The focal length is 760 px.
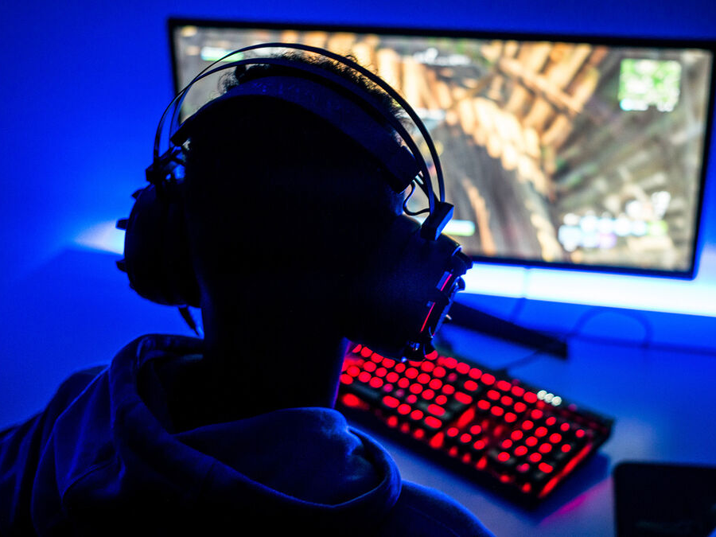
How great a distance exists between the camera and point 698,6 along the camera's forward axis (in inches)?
47.5

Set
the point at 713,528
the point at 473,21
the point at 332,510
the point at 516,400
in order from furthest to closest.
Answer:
1. the point at 473,21
2. the point at 516,400
3. the point at 713,528
4. the point at 332,510

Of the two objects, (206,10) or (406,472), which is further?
(206,10)

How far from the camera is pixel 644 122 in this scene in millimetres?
1149

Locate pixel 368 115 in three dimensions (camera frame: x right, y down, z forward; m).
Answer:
(0.01, -0.12, 0.59)

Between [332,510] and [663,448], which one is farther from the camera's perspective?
[663,448]

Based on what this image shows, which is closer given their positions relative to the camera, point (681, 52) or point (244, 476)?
point (244, 476)

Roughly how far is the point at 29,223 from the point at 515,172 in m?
1.08

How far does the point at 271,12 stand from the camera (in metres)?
1.39

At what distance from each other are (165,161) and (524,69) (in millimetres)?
678

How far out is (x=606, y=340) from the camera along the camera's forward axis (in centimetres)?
125

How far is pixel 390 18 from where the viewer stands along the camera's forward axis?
135 centimetres

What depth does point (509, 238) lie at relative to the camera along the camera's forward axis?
1294mm

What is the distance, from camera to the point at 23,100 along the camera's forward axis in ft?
5.20

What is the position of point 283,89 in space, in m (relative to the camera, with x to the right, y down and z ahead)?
(-0.05, -0.13, 0.57)

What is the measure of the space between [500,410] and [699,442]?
27 cm

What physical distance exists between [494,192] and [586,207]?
0.50 feet

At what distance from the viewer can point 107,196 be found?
63.9 inches

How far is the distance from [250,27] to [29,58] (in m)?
0.57

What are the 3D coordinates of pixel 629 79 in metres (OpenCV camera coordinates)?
(0.41, -0.29, 1.14)

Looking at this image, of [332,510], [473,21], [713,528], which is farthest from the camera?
[473,21]

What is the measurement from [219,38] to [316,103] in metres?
0.78

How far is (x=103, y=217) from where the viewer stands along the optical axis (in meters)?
1.65
